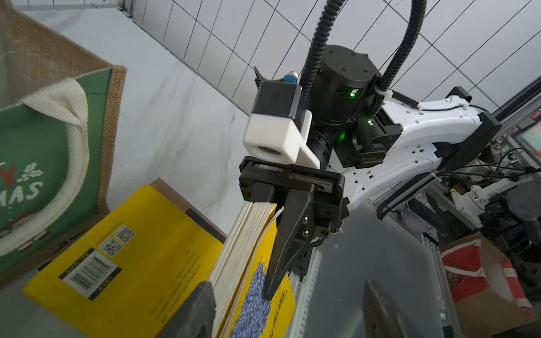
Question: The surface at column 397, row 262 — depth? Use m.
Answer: 0.693 m

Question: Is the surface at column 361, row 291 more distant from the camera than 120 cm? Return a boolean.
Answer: false

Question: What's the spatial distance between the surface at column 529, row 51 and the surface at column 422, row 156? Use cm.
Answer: 34.7 cm

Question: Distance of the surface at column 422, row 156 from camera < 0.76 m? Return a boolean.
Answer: true

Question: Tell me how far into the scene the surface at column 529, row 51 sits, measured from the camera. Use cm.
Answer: 46.1 cm

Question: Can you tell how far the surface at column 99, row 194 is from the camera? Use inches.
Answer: 14.2 in

